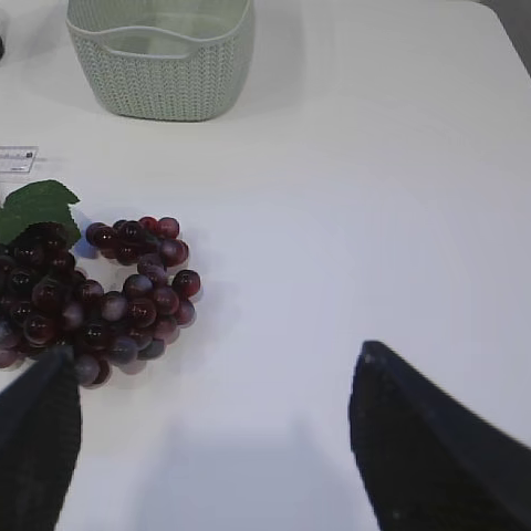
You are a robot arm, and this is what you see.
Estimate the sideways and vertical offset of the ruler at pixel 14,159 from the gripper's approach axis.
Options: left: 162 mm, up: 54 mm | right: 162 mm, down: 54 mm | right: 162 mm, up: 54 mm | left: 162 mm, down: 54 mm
left: 162 mm, down: 54 mm
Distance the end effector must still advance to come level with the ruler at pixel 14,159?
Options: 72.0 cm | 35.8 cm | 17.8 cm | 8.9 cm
35.8 cm
